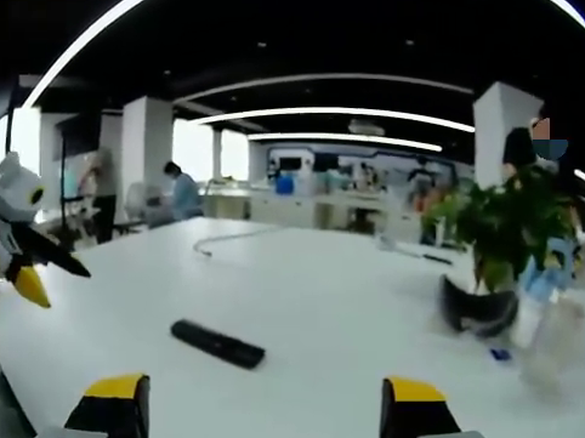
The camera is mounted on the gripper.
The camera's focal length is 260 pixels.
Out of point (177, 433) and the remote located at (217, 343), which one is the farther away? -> remote located at (217, 343)
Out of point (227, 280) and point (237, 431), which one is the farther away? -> point (227, 280)
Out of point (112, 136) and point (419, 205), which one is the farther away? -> point (112, 136)
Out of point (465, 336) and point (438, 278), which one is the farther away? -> point (438, 278)
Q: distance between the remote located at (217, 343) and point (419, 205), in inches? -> 102.8
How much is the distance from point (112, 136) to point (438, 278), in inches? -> 168.8
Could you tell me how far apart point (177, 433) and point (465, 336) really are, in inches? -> 18.3
